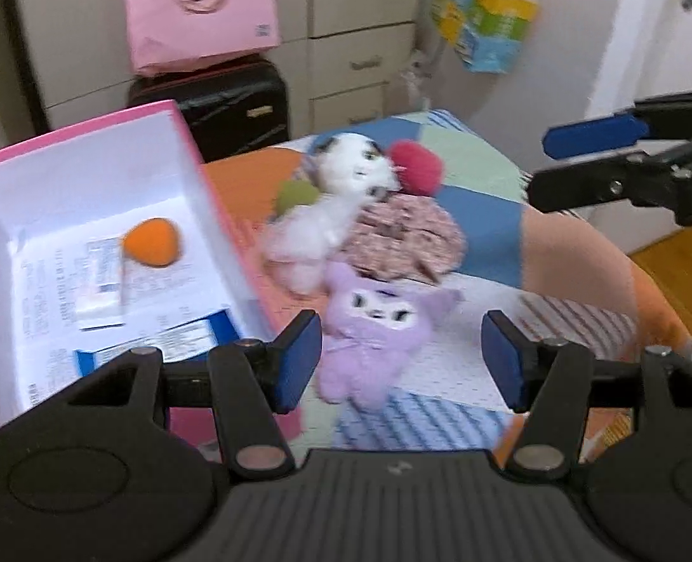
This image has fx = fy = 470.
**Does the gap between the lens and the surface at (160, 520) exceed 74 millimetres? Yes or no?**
No

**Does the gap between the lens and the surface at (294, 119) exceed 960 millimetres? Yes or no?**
Yes

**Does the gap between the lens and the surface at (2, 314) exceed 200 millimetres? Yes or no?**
Yes

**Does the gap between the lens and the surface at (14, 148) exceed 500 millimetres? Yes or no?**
No

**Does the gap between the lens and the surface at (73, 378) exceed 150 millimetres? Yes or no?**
Yes

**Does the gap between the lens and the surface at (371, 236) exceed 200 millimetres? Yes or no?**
Yes

